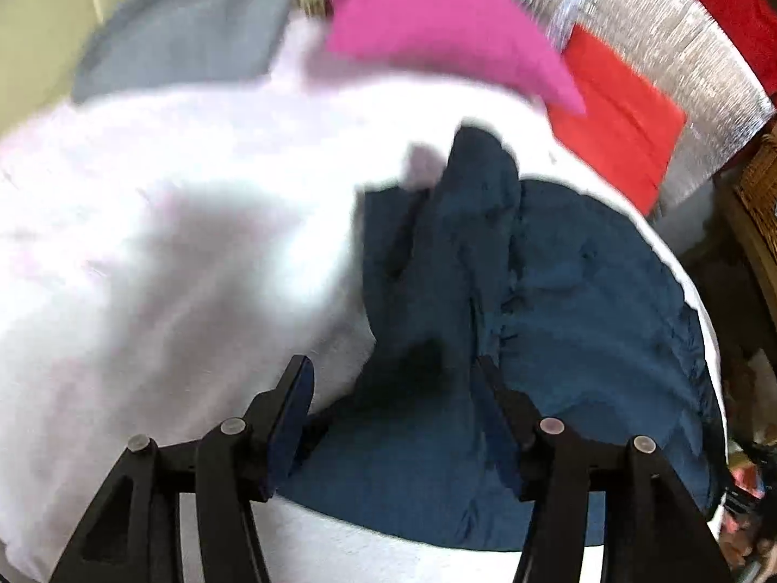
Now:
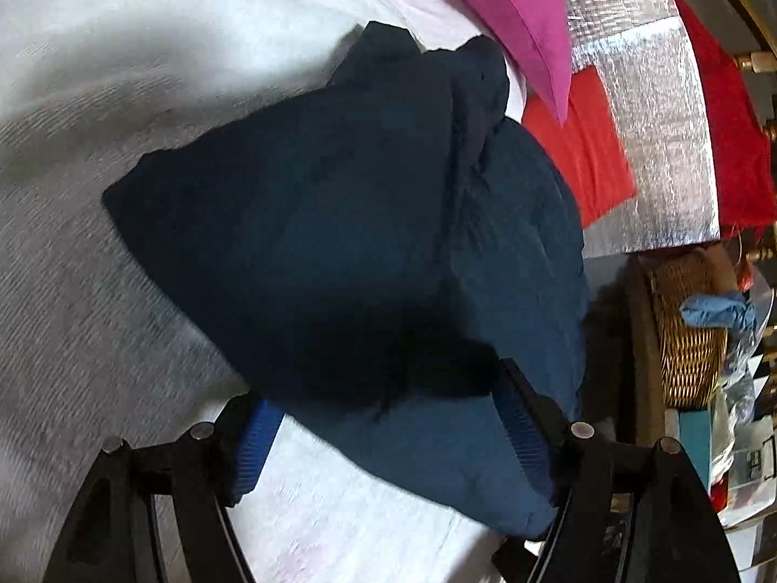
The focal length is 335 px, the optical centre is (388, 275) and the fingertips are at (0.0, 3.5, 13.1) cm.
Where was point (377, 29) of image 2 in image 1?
[375, 200]
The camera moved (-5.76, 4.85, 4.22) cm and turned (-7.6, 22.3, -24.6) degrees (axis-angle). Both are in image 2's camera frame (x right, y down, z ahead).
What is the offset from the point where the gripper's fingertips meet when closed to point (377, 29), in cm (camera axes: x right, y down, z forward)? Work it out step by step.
Same point in image 1: (375, 200)
Lens distortion: significant, but it mostly cancels in the depth
Without the rotation = (375, 200) rotated by (7.6, -22.3, 24.6) degrees = (285, 116)
Disparity in x = 285 - 377 = -92 px
Pixels from centre = 285 - 388 = -103 px
Depth = (focal length * move right - pixels from centre * move ahead) / disparity = (335 * (-5.76) - (-103) * 4.22) / (-92) = (-1929.6 - (-434.66)) / (-92) = -1494.94 / (-92) = 16.2 cm
Right of the camera: about -0.6 cm
Down from the camera: about -14.9 cm
From the fingertips = (right, down, depth) - fingertips = (-0.6, -14.9, 16.2) - (0.0, 3.5, 13.1) = (-0.6, -18.4, 3.1) cm
Is that point where the fingertips would close? no
